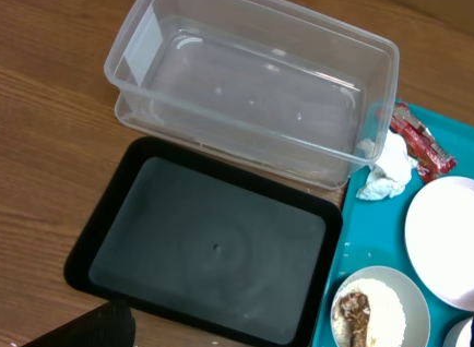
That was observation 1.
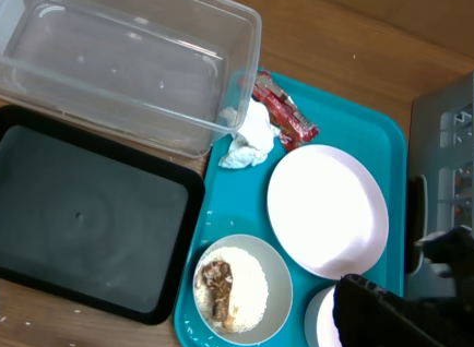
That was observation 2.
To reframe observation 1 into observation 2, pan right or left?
right
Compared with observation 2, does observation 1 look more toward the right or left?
left
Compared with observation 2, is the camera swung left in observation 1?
yes
